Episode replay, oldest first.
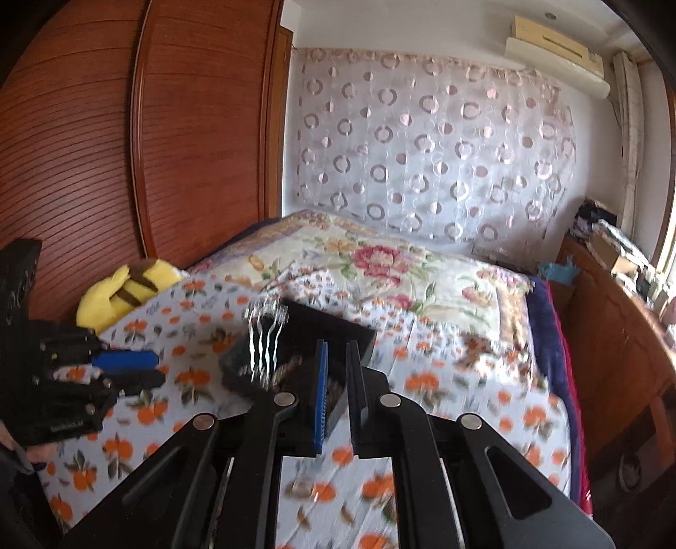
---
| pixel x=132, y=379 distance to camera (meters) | 0.14 |
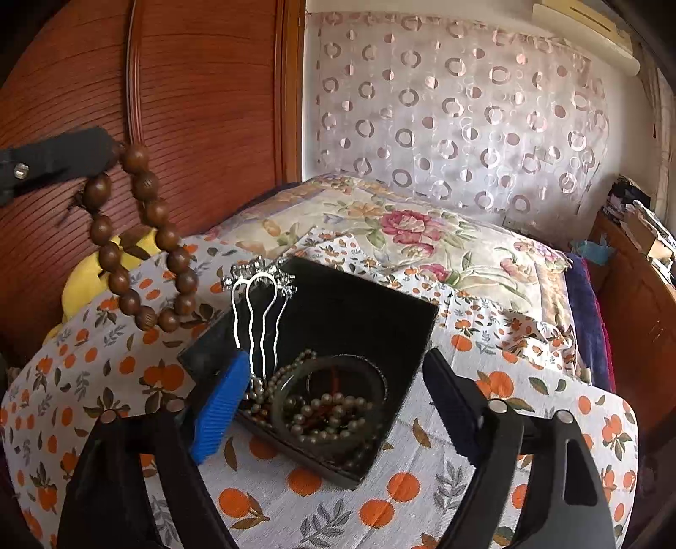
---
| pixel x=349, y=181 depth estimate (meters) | 1.28 |
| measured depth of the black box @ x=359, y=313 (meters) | 0.20 |
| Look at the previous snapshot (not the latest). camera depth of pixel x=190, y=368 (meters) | 0.28 |
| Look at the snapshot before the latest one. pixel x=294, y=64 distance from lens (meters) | 1.66 |
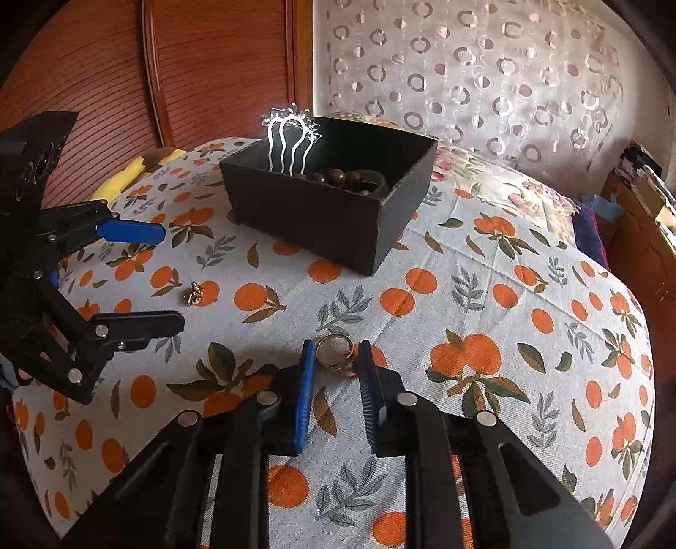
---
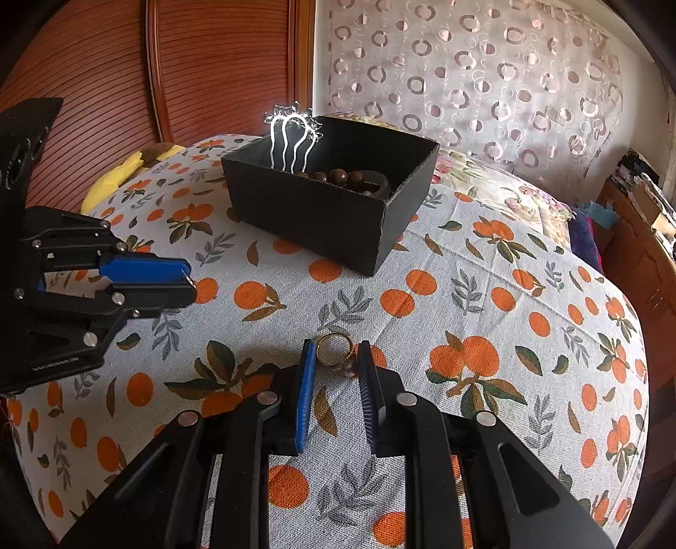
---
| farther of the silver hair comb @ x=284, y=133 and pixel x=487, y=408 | silver hair comb @ x=284, y=133 |
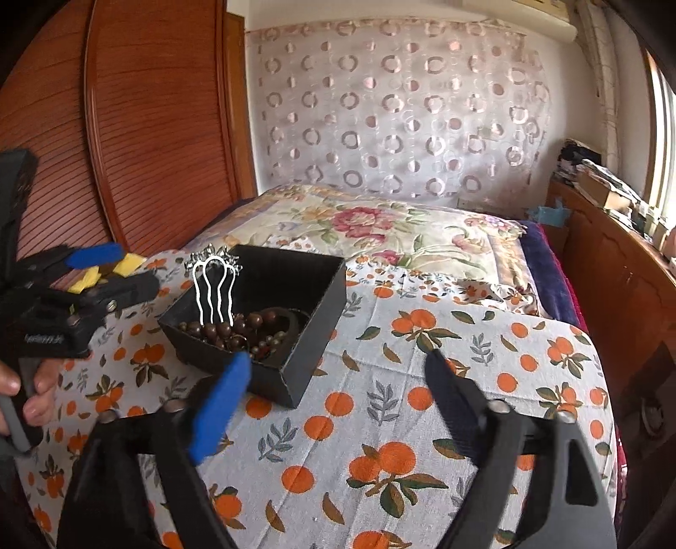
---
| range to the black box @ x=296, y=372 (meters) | 0.17 |
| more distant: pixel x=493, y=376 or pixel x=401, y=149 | pixel x=401, y=149 |
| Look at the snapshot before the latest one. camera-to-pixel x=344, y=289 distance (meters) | 0.16 |
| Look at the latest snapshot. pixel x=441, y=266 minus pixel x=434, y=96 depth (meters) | -0.59 |
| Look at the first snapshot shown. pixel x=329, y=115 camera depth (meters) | 1.82 |
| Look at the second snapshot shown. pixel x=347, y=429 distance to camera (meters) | 0.13 |
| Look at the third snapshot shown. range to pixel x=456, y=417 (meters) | 0.07 |
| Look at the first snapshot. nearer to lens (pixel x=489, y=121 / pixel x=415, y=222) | pixel x=489, y=121 |
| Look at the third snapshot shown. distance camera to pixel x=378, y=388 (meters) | 0.08 |
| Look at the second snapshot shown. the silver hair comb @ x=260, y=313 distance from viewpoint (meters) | 0.19 |
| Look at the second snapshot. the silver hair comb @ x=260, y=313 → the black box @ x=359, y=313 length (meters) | 0.08 |
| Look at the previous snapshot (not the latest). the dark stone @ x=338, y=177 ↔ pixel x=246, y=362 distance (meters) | 0.14 |
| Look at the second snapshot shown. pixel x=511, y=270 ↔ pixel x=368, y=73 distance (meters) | 1.71 |
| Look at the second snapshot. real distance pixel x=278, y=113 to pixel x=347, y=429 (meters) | 1.29 |
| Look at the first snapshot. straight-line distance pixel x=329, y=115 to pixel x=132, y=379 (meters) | 2.24 |
